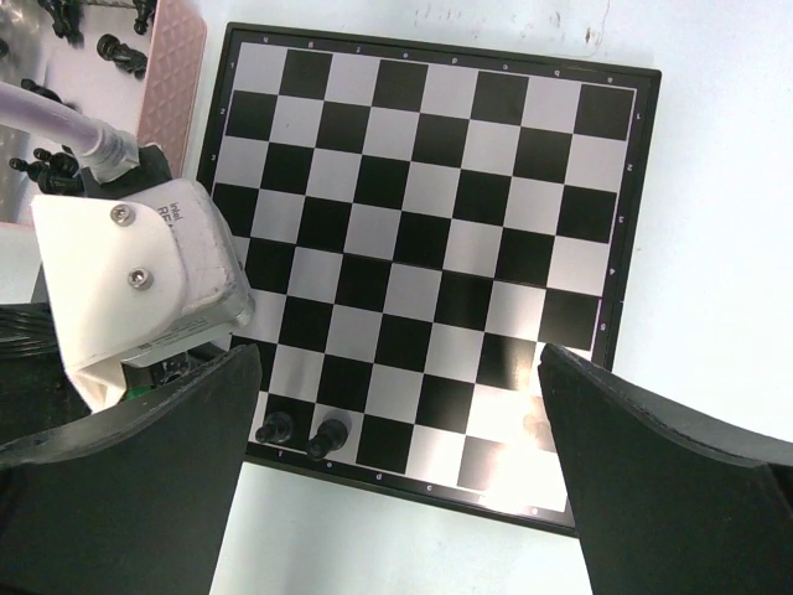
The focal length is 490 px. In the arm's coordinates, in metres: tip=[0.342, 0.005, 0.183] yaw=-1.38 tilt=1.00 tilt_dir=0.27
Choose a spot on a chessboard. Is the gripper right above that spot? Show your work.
Chessboard: pixel (428, 203)
Spot straight below the gripper: (428, 353)
Gap right in the picture ≈ 0.000 m
Gap up in the picture ≈ 0.092 m
Picture right, in the arm's axes = (cos(yaw), sin(yaw)) = (cos(-1.38), sin(-1.38)) = (0.190, -0.982)
Picture up, in the arm's axes = (-sin(yaw), cos(yaw)) = (0.982, 0.190)
Move = gap right × picture right + gap up × picture up = 0.000 × (0.190, -0.982) + 0.092 × (0.982, 0.190) = (0.090, 0.017) m
New position = tip + move = (0.342, 0.005) + (0.090, 0.017) = (0.432, 0.022) m
Distance to move = √(0.090² + 0.017²) = 0.092 m
Lined up (within 0.02 m)? 0.092 ≥ 0.02, so no
